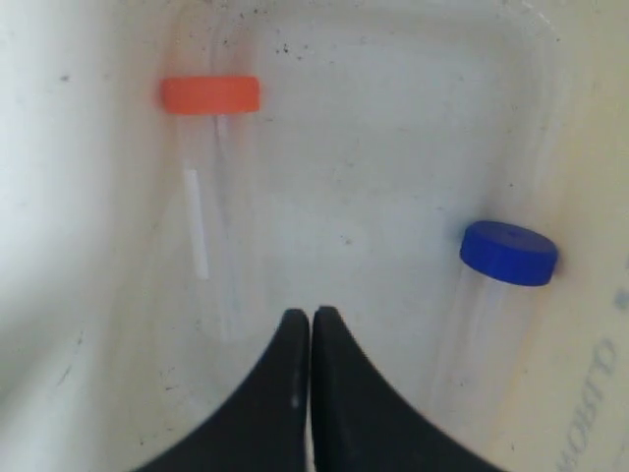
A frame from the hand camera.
how wide the orange-capped tube at pixel <210, 96> is, in cm? Reply in plain English.
Just about 1.3 centimeters.
Need to know how long the orange-capped tube at pixel <210, 96> is before moving on. Use cm. Reply in plain English.
Best guess, 3.7 centimeters.
Tell me how far into the scene the orange-capped tube at pixel <210, 96> sits, measured from the camera. Use cm. Reply in plain English.
The depth is 17.0 centimeters.
What is the Euclidean distance between the orange-capped tube at pixel <210, 96> and the blue-capped tube at pixel <507, 252>, in cm? Reply in plain English.
Roughly 12.1 centimeters in a straight line.
